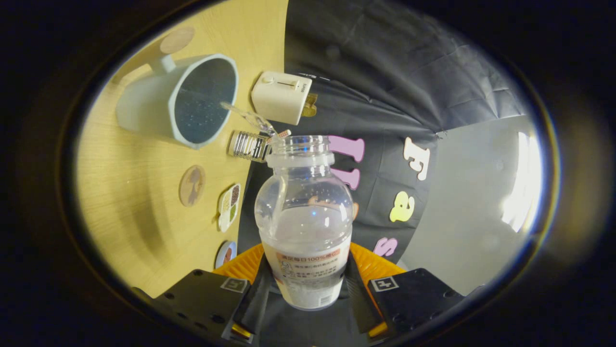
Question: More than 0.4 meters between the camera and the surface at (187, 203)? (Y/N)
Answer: N

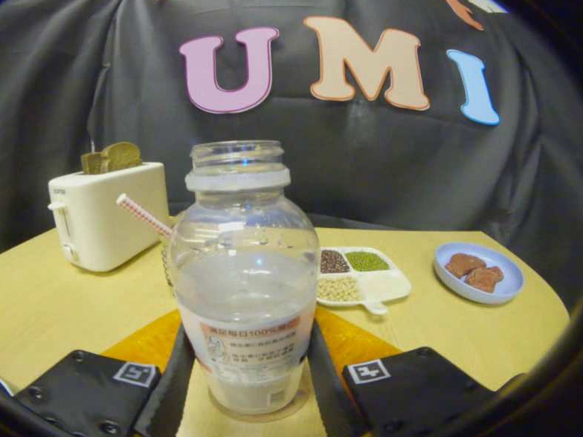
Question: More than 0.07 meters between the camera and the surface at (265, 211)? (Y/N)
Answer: Y

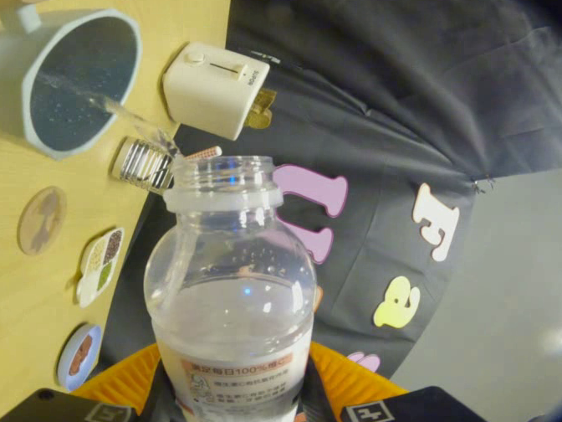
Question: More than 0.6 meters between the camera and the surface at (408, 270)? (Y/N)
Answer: Y

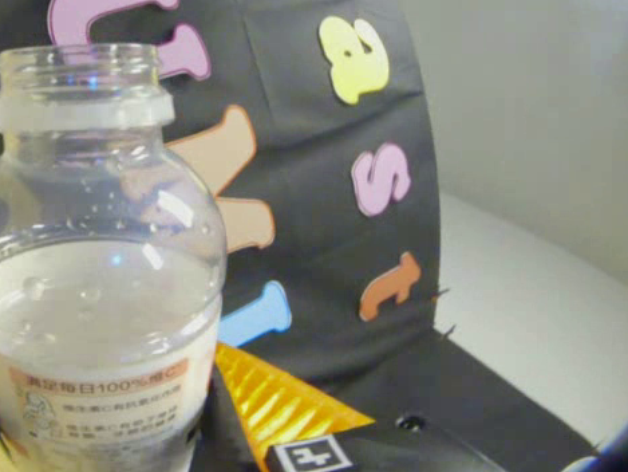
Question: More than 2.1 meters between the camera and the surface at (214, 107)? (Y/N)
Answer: N

